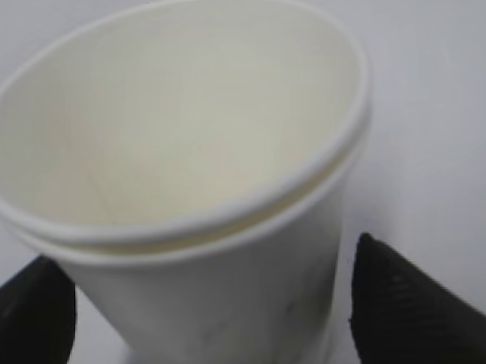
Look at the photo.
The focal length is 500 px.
Find the distance between the spot at pixel (389, 113) and the camera. Round it. Tell me briefly.
Answer:
Looks like 21 centimetres.
Which sits closer to the camera, the spot at pixel (438, 313) or the spot at pixel (448, 284), in this frame? Tell me briefly.
Answer:
Pretty sure it's the spot at pixel (438, 313).
Does the spot at pixel (384, 84) lie beyond 10 centimetres of the camera? Answer yes or no.
Answer:
yes
